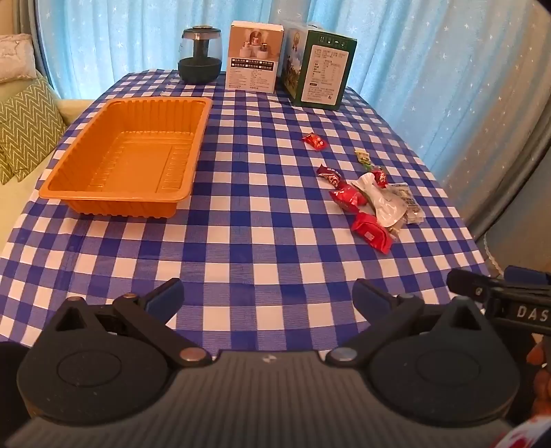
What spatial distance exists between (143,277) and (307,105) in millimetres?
545

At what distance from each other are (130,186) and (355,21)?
83.6 cm

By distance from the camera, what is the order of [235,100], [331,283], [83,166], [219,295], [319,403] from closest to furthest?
1. [319,403]
2. [219,295]
3. [331,283]
4. [83,166]
5. [235,100]

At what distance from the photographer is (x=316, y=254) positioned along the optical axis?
12.68 inches

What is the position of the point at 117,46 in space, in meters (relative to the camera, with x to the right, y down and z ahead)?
(-0.657, -0.747, 0.786)

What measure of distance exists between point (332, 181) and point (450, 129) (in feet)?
2.898

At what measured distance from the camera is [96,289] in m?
0.239

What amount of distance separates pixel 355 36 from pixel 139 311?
945 mm

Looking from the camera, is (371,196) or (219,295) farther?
(371,196)

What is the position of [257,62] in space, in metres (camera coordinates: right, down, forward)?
(-0.028, -0.401, 0.579)

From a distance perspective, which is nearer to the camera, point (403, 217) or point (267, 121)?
point (403, 217)

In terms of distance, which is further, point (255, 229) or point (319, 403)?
point (255, 229)

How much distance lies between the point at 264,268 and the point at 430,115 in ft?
3.160

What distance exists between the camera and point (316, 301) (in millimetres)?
278

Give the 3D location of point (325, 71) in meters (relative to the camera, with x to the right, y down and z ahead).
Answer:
(0.136, -0.352, 0.535)

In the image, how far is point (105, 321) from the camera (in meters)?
0.075

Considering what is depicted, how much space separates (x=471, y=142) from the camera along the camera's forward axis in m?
0.902

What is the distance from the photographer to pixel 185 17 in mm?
706

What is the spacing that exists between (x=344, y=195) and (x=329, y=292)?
14.5 centimetres

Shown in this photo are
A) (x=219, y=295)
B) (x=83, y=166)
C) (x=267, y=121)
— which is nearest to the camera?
(x=219, y=295)

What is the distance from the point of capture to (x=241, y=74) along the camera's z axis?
0.602 meters

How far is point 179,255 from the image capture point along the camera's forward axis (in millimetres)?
292

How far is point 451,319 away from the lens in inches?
2.59
